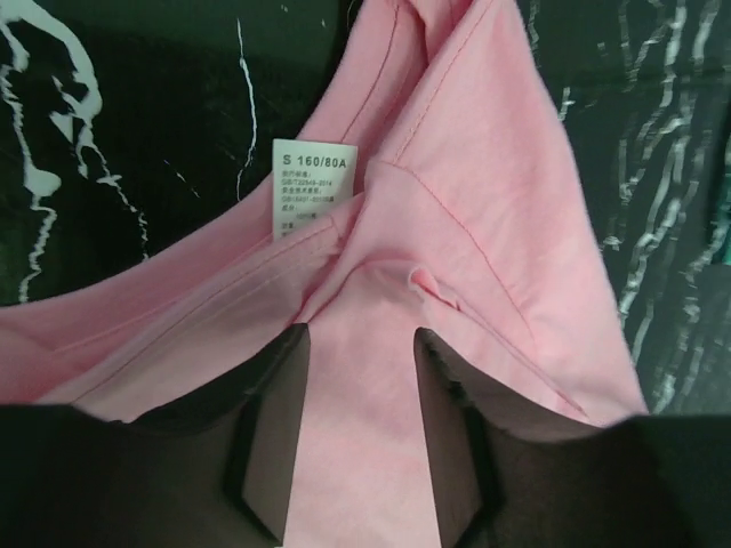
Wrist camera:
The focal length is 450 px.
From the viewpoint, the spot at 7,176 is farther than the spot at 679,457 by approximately 74 mm.
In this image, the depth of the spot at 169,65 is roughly 119 mm.
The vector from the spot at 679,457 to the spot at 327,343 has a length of 140 mm.
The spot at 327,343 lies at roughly 166 mm from the camera.
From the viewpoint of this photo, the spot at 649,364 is 379 mm away.
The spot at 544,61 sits 201 mm from the camera.
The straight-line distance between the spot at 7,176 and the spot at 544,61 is 206 mm.
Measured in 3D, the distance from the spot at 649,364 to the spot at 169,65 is 416 mm.
